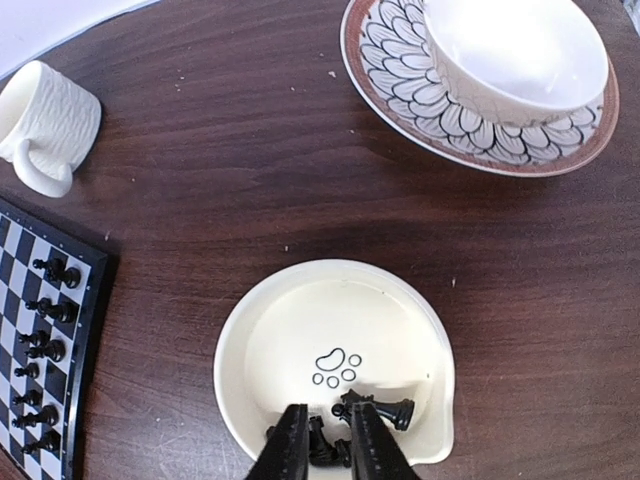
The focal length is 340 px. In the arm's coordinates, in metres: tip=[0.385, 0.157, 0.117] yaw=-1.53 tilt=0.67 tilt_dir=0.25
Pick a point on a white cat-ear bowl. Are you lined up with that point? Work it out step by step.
White cat-ear bowl: pixel (323, 329)
Going straight down, the gripper lands at: (357, 370)
Offset right in the image ≈ -0.019 m
Offset up in the image ≈ 0.025 m
Image right, in the arm's axes = (cos(yaw), sin(yaw)) = (cos(-1.53), sin(-1.53)) = (0.041, -0.999)
Image up, in the arm's axes = (-sin(yaw), cos(yaw)) = (0.999, 0.041)
Move = offset right * image right + offset up * image up = -0.019 * (0.041, -0.999) + 0.025 * (0.999, 0.041) = (0.024, 0.020) m
Goal = tip + move = (0.385, 0.157) + (0.024, 0.020) = (0.409, 0.177) m
Distance to move = sqrt(0.024^2 + 0.020^2) = 0.031 m
Lined up (within 0.02 m)? 0.031 >= 0.02, so no
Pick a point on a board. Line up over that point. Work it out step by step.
Board: pixel (54, 389)
Going straight down, the gripper lands at: (357, 370)
Offset right in the image ≈ -0.255 m
Offset up in the image ≈ -0.044 m
Image right, in the arm's axes = (cos(yaw), sin(yaw)) = (cos(-1.53), sin(-1.53)) = (0.041, -0.999)
Image up, in the arm's axes = (-sin(yaw), cos(yaw)) = (0.999, 0.041)
Move = offset right * image right + offset up * image up = -0.255 * (0.041, -0.999) + (-0.044) * (0.999, 0.041) = (-0.054, 0.253) m
Goal = tip + move = (0.385, 0.157) + (-0.054, 0.253) = (0.331, 0.410) m
Distance to move = sqrt((-0.054)^2 + 0.253^2) = 0.259 m
Lined up before moving (within 0.02 m)? 0.259 >= 0.02, so no
